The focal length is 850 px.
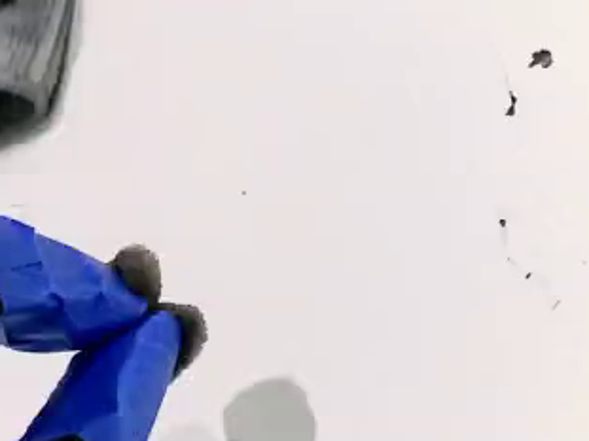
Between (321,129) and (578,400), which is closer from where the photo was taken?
(578,400)

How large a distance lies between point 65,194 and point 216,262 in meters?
0.068

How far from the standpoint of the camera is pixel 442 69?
0.517ft

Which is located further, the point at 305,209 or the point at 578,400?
the point at 305,209

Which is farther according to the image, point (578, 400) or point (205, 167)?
point (205, 167)

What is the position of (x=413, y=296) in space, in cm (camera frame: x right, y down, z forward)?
(2.0, 1.3, 14.5)

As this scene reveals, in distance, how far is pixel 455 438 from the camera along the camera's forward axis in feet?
0.433

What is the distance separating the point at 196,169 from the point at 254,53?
29 millimetres

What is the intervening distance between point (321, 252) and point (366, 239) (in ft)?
0.034

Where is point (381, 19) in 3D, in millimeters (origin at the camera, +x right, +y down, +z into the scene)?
(17, -40, 171)

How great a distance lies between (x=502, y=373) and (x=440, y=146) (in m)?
0.042

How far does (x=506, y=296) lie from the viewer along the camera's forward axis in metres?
0.134

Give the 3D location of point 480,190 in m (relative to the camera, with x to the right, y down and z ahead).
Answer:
(0.030, -0.005, 0.144)

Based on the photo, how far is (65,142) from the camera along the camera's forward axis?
0.236 meters

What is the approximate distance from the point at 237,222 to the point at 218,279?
0.041 feet

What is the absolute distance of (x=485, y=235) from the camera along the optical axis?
5.53 inches

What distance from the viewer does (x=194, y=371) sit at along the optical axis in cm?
17.3

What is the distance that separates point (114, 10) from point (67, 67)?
2.3cm

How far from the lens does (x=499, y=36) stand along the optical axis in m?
0.152

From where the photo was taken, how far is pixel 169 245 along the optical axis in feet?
0.627

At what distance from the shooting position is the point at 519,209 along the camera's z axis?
0.452 ft
